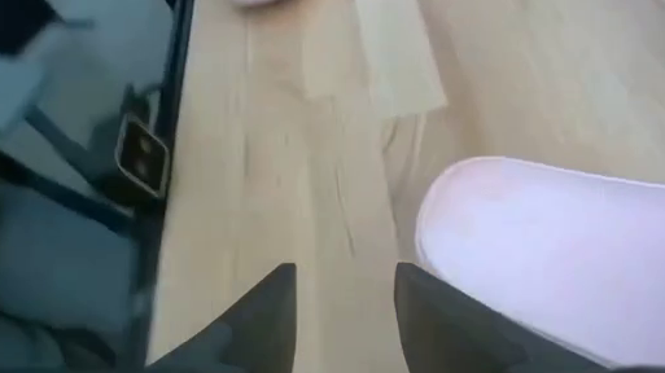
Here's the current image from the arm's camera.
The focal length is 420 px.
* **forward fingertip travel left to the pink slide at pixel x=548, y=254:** 8.8 centimetres
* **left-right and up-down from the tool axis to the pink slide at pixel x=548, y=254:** 10.5 centimetres to the right and 3.9 centimetres down
